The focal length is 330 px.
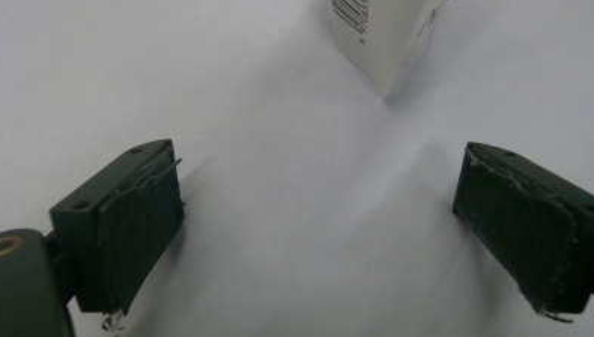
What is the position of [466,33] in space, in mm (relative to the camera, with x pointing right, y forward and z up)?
(67, 128, 53)

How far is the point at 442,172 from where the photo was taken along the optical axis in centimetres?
10.6

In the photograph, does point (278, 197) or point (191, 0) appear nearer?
point (278, 197)

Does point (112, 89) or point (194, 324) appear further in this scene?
point (112, 89)

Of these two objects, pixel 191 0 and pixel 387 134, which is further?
pixel 191 0

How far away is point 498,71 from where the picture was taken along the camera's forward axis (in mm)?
120

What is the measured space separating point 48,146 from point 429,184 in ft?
0.42

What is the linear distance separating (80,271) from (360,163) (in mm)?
79

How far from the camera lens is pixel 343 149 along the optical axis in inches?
4.30

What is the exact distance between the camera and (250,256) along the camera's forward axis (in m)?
0.10

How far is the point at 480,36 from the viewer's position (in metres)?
0.13

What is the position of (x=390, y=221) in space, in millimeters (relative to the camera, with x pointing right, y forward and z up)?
(29, 100, -16)

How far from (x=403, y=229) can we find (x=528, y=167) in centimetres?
3.8

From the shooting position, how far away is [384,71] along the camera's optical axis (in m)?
0.11

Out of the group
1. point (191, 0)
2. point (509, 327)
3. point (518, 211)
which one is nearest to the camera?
point (518, 211)

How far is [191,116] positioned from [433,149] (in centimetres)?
8.4

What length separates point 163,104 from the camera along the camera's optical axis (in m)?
0.12

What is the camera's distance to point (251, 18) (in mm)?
130

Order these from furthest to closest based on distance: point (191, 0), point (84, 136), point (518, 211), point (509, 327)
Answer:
point (191, 0) → point (84, 136) → point (509, 327) → point (518, 211)

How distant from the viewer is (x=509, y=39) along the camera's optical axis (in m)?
0.13

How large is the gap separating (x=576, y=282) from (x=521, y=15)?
0.12 metres

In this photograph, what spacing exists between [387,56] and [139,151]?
0.253 ft

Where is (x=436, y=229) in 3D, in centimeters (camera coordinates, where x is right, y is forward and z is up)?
(4.3, 10.0, -1.9)
